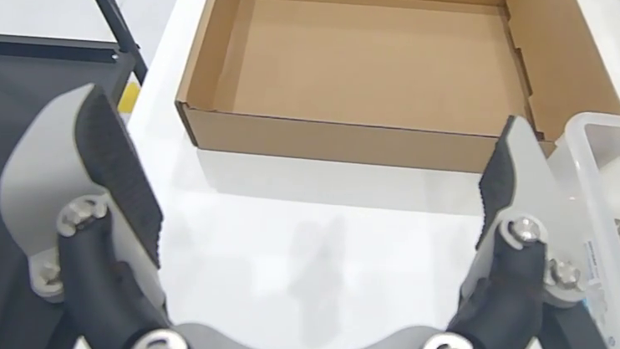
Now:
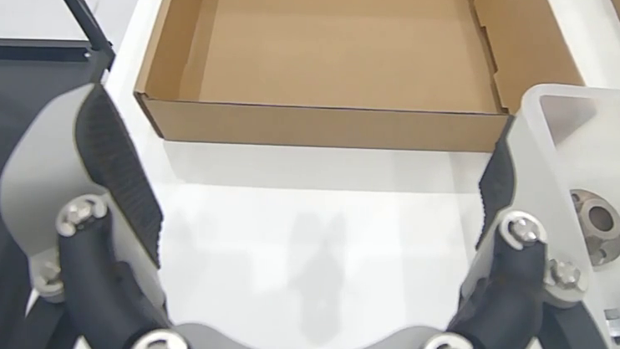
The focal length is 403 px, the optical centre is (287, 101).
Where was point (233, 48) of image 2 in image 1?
[267, 59]
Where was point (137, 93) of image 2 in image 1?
[178, 102]
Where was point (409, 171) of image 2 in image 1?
[442, 193]
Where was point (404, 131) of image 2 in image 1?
[441, 152]
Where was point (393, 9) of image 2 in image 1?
[427, 26]
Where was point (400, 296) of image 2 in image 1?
[432, 320]
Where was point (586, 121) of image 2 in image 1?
out of view
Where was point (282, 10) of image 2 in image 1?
[315, 23]
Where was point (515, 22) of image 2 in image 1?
[554, 45]
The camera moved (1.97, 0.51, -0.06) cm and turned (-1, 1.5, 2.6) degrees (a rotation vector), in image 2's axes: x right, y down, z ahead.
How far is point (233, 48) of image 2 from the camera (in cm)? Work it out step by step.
In image 1: (267, 59)
Lens distortion: small
Without the rotation = (267, 59) rotated by (1, -1.5, -2.6) degrees = (254, 53)
Disparity in x = 254 − 233 = 21 px
Pixels from centre = 254 − 287 = -33 px
Depth = (focal length × move right − pixels from centre × move ahead) / disparity = (403 × 1.97 − (-33) × (-0.06)) / 21 = (793.91 − 1.98) / 21 = 791.93 / 21 = 37.7 cm
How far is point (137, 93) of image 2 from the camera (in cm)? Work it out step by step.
In image 1: (178, 102)
Lens distortion: small
Without the rotation = (178, 102) rotated by (1, -1.5, -2.6) degrees = (167, 100)
Disparity in x = 167 − 137 = 30 px
Pixels from centre = 167 − 287 = -120 px
Depth = (focal length × move right − pixels from centre × move ahead) / disparity = (403 × 1.97 − (-120) × (-0.06)) / 30 = (793.91 − 7.2) / 30 = 786.71 / 30 = 26.2 cm
